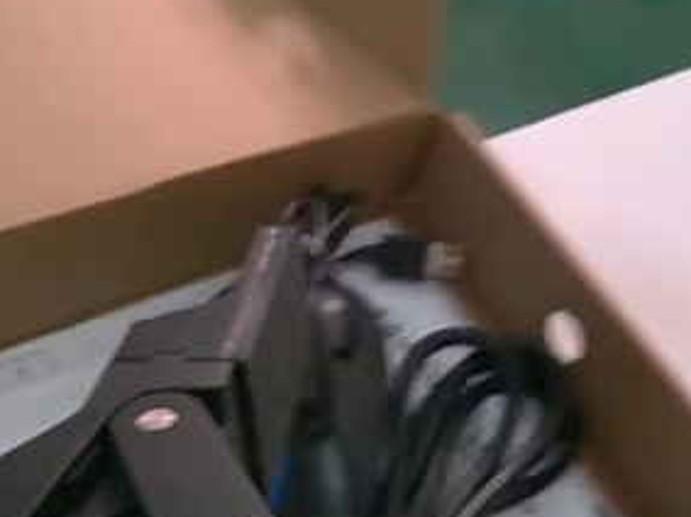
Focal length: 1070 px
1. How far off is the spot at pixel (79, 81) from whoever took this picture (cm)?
34.7 centimeters
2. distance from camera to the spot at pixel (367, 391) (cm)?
30.6 centimeters
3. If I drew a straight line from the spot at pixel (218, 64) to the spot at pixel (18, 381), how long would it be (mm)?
120 millimeters
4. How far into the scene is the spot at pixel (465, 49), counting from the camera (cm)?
174.6 centimeters
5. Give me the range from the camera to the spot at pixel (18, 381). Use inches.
12.9 inches
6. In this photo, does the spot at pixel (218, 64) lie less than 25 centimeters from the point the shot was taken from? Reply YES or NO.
NO
